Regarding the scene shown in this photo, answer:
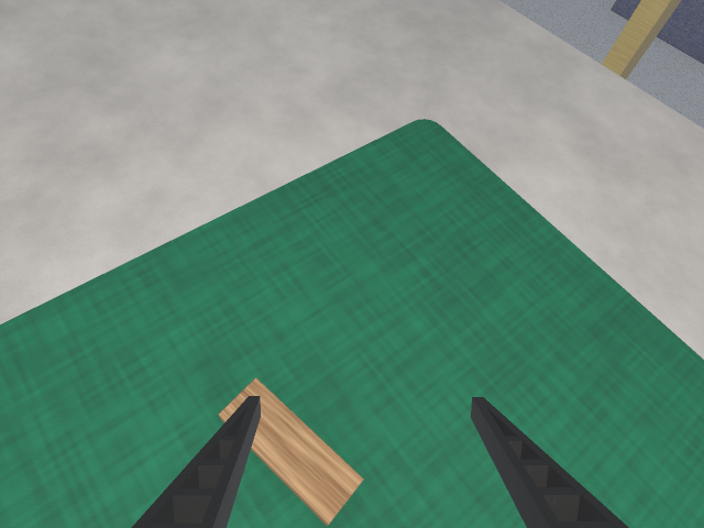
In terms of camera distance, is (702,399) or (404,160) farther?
(404,160)

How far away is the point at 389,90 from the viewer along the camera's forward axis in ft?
1.274

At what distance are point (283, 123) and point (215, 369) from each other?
192 mm

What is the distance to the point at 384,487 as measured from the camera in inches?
9.13

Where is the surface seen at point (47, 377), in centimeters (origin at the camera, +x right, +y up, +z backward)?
(-15.5, -5.8, -24.2)

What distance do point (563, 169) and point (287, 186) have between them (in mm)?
209

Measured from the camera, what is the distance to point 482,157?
35.9 cm

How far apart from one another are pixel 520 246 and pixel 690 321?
0.113m

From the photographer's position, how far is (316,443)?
227 mm

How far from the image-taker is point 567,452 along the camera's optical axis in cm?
25.0

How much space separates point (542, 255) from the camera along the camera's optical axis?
316 millimetres

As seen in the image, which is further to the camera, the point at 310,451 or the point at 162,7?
the point at 162,7

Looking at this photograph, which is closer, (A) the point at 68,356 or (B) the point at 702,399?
(A) the point at 68,356

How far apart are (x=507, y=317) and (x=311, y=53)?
0.893 ft

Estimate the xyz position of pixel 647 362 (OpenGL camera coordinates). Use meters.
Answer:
(0.176, -0.059, -0.283)

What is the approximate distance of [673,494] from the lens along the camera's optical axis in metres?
0.245

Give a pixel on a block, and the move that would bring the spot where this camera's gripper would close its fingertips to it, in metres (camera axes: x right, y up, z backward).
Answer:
(298, 454), offset (-0.030, -0.041, -0.062)

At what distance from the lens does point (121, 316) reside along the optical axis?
264mm
